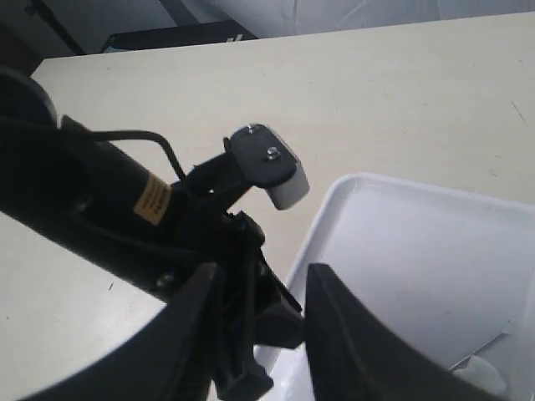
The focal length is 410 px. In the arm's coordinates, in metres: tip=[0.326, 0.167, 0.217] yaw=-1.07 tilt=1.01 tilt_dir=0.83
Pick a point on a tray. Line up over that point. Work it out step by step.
Tray: at (437, 259)
Where the gripper would land: (406, 390)
Error right in the image: about 0.040 m
Error up in the image: about 0.096 m
Image right, in the arm's axes = (cos(yaw), sin(yaw)) = (cos(-1.07), sin(-1.07)) = (0.480, -0.877)
Image up, in the arm's axes = (-sin(yaw), cos(yaw)) = (0.877, 0.480)
Move = error right * image right + error up * image up = 0.040 * (0.480, -0.877) + 0.096 * (0.877, 0.480) = (0.103, 0.011) m
New position = tip + move = (0.326, 0.167) + (0.103, 0.011) = (0.429, 0.178) m
Distance to move = sqrt(0.103^2 + 0.011^2) = 0.104 m
Lined up before the move (within 0.02 m)? 0.104 >= 0.02, so no
